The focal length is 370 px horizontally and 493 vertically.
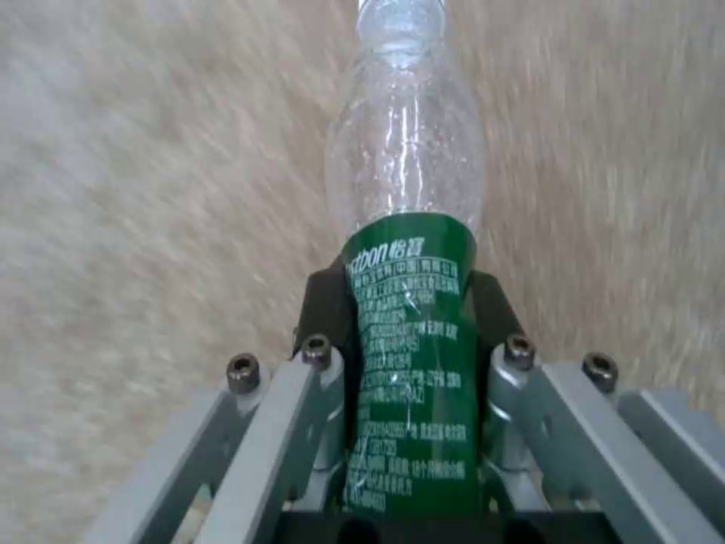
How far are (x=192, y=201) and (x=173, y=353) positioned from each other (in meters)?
0.061

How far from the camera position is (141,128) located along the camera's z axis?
21.1 cm

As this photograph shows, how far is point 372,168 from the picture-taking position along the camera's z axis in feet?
0.373

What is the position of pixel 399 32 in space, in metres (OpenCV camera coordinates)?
(0.013, -0.063, 0.128)

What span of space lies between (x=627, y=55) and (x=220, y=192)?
0.214m

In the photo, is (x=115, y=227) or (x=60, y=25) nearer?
(x=115, y=227)

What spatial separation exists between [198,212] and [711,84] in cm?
25.6

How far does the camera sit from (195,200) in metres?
0.194

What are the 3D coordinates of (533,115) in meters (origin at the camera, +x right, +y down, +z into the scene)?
(0.085, -0.059, 0.181)

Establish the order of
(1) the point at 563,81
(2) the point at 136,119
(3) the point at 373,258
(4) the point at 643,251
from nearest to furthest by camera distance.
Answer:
1. (3) the point at 373,258
2. (4) the point at 643,251
3. (1) the point at 563,81
4. (2) the point at 136,119

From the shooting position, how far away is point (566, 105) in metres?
0.180

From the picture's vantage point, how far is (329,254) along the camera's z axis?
17.7 cm

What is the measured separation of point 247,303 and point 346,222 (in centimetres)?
8.0

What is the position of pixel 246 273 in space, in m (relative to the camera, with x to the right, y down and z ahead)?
(-0.057, 0.000, 0.180)

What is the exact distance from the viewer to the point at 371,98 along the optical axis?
12.0cm

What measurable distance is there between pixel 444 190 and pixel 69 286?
0.198 metres

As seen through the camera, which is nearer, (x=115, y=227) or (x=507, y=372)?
(x=507, y=372)

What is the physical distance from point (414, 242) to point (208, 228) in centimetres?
12.9

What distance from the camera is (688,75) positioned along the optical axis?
175mm

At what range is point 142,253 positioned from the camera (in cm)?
19.1

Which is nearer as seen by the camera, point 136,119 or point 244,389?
point 244,389

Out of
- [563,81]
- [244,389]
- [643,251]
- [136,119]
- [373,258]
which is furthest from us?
[136,119]

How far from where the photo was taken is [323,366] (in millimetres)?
87
